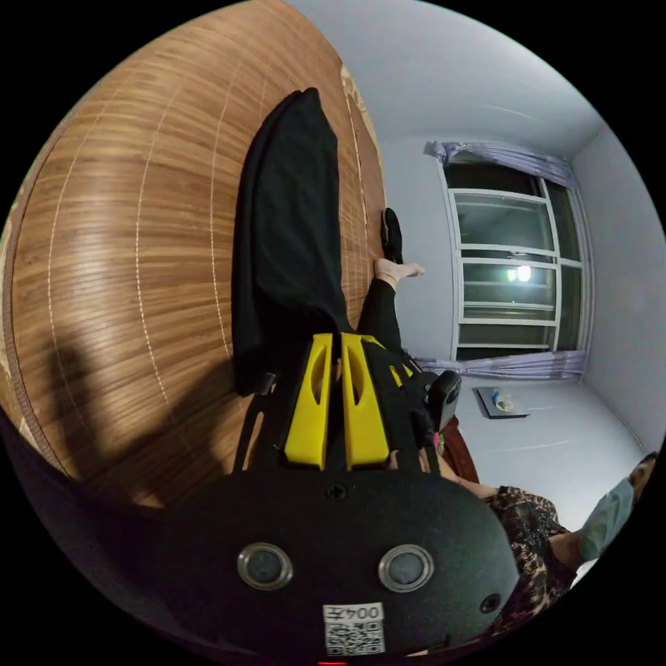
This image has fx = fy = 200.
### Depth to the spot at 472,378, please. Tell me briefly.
Depth: 2.60 meters.

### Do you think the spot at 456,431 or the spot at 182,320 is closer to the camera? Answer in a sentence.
That would be the spot at 182,320.

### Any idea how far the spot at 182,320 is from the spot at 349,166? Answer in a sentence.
It comes to 0.87 meters.

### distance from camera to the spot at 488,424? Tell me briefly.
Estimated at 1.73 meters.

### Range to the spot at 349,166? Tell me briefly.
0.63 meters.

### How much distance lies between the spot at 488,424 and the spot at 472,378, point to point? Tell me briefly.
Estimated: 1.02 meters.

